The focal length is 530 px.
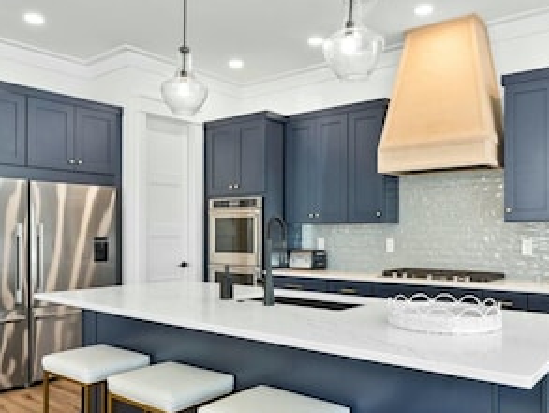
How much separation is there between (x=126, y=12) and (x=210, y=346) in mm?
2888

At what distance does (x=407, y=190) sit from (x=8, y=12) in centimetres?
356

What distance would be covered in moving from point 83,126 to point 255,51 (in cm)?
171

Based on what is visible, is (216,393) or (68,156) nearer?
(216,393)

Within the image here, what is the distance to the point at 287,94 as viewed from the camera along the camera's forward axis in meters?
5.87

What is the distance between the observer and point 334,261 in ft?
17.6

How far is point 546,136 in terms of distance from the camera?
3801mm

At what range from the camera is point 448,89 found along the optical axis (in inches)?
162

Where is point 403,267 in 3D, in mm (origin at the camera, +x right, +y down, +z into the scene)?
(1182, 563, 4790)

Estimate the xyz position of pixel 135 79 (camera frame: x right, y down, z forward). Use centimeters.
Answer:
(-129, -117, 516)

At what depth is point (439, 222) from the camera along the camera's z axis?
461 cm

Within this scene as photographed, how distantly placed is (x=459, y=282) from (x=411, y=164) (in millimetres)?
1014

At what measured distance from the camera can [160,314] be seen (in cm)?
233

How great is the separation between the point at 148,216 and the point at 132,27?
70.1 inches

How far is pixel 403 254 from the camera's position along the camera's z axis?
481 centimetres

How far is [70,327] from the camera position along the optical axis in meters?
4.53

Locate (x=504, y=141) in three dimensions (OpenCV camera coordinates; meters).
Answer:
(1.75, -0.48, 4.03)

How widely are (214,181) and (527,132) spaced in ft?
10.1

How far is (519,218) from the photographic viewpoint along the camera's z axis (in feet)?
12.9

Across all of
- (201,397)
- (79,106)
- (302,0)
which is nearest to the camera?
(201,397)

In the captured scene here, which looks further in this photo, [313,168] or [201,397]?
[313,168]

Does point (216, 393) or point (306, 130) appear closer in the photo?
point (216, 393)

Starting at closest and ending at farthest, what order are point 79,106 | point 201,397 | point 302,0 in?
point 201,397 → point 302,0 → point 79,106
